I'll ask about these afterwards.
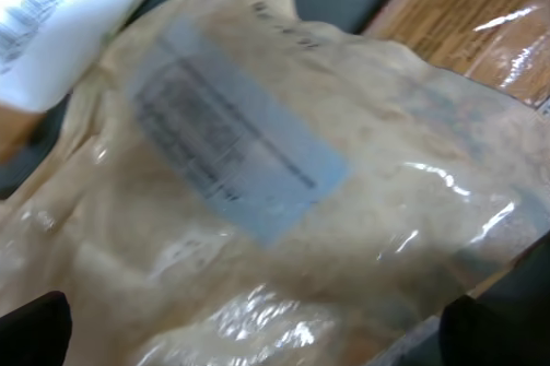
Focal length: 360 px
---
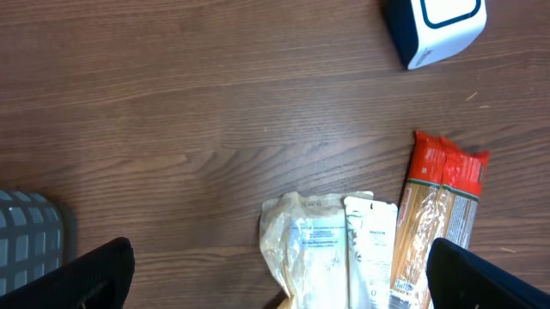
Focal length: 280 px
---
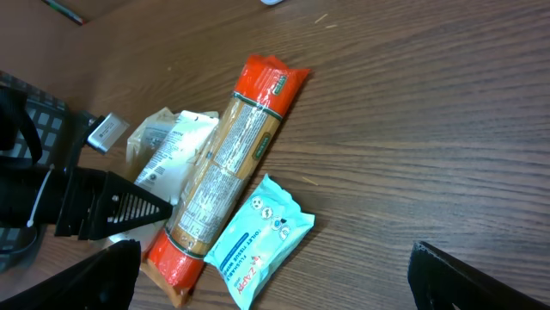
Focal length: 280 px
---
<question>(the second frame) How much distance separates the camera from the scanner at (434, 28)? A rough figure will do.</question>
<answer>0.32 m</answer>
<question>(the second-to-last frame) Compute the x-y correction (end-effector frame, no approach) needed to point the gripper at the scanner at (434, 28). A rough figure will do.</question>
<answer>right by 0.18 m, up by 0.06 m</answer>
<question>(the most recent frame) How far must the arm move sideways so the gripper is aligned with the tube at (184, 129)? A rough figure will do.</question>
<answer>left by 0.12 m</answer>
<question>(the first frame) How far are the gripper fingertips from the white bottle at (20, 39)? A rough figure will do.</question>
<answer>0.11 m</answer>
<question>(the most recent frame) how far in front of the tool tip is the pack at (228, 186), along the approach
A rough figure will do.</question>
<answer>0.20 m</answer>
